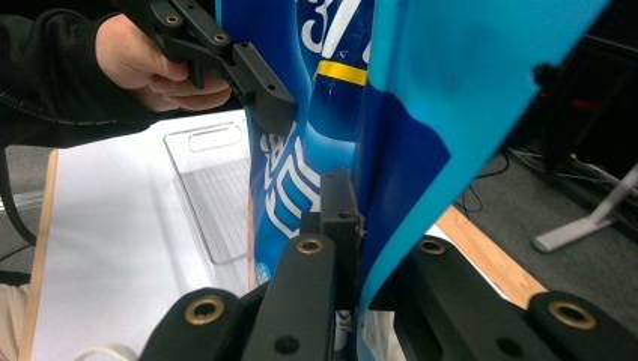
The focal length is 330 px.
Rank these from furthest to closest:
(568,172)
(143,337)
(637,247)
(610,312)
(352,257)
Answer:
(568,172)
(637,247)
(610,312)
(143,337)
(352,257)

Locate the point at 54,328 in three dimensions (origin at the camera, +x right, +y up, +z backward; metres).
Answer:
(-0.270, -0.152, -0.332)

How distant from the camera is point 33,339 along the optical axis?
1.061 feet

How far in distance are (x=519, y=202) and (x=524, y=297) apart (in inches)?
51.98

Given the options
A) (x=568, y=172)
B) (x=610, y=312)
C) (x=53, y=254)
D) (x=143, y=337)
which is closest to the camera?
(x=143, y=337)

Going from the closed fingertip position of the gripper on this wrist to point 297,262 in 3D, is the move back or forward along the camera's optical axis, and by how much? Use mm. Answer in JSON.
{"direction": "back", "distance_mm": 45}

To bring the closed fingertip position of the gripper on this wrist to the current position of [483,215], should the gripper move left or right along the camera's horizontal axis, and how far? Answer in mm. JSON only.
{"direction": "right", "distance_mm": 732}

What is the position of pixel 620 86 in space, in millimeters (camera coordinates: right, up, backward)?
(1251, 388, -1346)

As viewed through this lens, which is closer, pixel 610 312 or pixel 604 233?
pixel 610 312

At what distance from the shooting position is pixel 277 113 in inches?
5.86

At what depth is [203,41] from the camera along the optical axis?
154 mm

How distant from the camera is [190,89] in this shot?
0.214 m

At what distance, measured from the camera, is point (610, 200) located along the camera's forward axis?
135.0cm

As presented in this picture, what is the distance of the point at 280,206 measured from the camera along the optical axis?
0.153m

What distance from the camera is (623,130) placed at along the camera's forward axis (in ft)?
5.131

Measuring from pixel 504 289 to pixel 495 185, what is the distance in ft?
4.492

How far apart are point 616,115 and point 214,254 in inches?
77.82

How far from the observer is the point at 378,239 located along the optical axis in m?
0.071

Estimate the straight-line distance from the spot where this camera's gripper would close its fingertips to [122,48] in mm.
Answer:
178

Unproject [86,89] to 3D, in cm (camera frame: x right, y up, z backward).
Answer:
(-16.3, 6.4, -22.9)

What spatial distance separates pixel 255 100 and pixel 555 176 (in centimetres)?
207.3

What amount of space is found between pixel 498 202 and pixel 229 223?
4.792ft

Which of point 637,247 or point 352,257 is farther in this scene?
point 637,247

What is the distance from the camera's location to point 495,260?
1.571ft

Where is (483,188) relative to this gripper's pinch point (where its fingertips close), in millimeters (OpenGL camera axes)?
(809, -36, -1500)

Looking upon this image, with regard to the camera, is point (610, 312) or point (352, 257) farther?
point (610, 312)

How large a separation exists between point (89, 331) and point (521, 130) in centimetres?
204.2
